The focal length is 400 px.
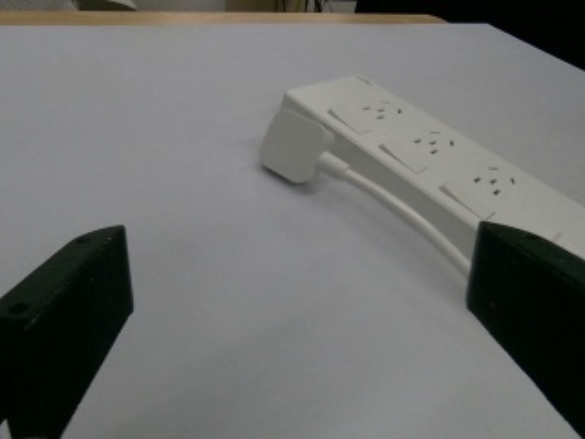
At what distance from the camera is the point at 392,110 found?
290mm

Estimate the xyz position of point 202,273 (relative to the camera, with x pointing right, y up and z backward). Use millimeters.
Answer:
(-41, -24, -177)

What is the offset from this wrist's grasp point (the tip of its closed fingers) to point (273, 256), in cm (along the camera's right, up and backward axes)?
(-0.9, -1.1, -8.1)

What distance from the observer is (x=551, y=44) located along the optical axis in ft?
3.32

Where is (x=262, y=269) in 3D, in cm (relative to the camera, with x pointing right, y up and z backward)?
(-1.5, -2.4, -18.7)

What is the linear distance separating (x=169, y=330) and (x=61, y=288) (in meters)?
0.09

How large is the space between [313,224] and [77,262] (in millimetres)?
155

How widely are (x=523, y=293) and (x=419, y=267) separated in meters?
0.13

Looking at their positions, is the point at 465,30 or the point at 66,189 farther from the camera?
the point at 465,30

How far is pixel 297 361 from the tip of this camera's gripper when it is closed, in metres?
0.07

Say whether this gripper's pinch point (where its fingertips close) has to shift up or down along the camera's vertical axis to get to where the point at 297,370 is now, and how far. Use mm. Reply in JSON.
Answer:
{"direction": "down", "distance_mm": 51}

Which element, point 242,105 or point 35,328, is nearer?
point 35,328

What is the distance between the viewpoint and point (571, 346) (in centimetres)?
7.3

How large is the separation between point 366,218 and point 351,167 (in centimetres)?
3.7

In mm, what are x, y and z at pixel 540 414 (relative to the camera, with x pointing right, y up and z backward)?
(99, -79, -168)

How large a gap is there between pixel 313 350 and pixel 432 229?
3.45 inches

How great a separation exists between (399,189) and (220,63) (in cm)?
20.4

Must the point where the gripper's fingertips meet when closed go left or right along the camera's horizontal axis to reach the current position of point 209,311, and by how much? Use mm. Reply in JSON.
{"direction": "left", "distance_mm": 35}

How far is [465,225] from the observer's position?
21.5cm

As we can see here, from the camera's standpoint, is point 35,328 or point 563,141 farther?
point 563,141

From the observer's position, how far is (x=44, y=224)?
0.576ft

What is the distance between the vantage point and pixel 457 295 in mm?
205

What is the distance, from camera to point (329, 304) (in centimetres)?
18.2

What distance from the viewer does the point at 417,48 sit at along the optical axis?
0.49 metres

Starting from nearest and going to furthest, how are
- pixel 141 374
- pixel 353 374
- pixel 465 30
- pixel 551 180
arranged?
pixel 141 374
pixel 353 374
pixel 551 180
pixel 465 30

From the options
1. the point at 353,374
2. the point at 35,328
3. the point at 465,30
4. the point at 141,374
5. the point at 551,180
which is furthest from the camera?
the point at 465,30

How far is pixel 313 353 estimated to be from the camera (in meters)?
0.16
